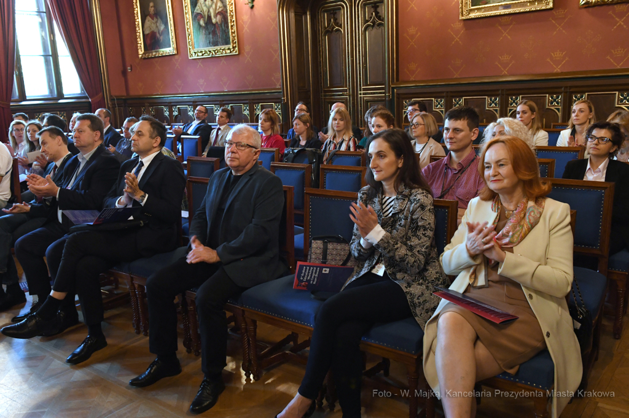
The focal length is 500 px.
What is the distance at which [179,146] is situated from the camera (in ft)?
25.6

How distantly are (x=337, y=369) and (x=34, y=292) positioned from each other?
2464 mm

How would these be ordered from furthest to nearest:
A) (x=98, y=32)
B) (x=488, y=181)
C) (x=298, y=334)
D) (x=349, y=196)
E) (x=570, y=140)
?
(x=98, y=32) → (x=570, y=140) → (x=298, y=334) → (x=349, y=196) → (x=488, y=181)

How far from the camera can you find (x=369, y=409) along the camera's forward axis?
7.66 feet

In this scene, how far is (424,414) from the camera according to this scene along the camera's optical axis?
7.16 ft

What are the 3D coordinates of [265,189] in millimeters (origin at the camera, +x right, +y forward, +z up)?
(-269, 2721, 107)

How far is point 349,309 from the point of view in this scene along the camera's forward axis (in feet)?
6.81

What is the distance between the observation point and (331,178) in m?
3.48

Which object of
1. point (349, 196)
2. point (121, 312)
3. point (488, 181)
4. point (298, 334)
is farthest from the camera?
point (121, 312)

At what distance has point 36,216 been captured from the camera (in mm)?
3875

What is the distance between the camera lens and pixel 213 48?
10.0 metres

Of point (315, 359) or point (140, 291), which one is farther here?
point (140, 291)

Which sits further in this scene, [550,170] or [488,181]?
[550,170]

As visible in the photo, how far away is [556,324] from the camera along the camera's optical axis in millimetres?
1871

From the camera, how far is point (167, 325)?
2.69 metres

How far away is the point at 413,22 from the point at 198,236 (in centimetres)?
590

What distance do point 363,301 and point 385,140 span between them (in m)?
0.73

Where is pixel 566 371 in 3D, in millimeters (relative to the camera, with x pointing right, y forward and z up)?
(930, 1845, -600)

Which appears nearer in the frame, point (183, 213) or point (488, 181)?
point (488, 181)

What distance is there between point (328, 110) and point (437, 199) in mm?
7251

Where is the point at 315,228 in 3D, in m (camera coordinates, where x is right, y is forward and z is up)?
(0.01, 2.76, -0.10)

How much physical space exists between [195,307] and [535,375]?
1.81 metres

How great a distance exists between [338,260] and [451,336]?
2.29ft
